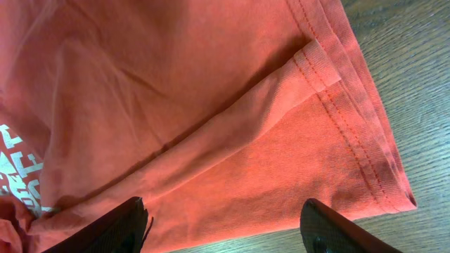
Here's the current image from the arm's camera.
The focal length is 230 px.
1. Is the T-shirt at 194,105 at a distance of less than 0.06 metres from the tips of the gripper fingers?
no
